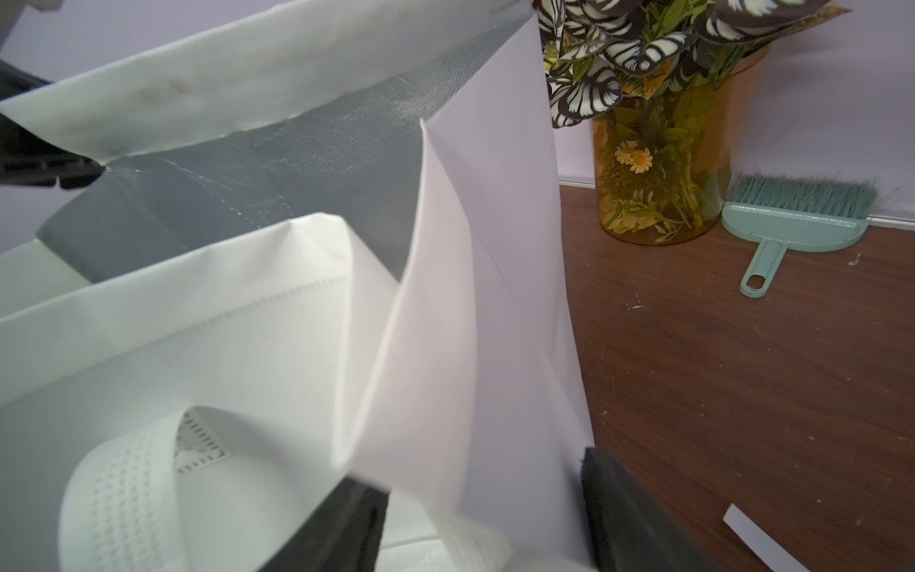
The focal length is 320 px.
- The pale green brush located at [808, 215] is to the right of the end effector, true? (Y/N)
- Y
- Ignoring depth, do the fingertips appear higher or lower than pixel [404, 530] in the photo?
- higher
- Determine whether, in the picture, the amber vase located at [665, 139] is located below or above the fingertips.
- above
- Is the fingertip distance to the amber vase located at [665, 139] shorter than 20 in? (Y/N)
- Y
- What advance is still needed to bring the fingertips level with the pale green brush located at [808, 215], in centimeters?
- 27.3 cm
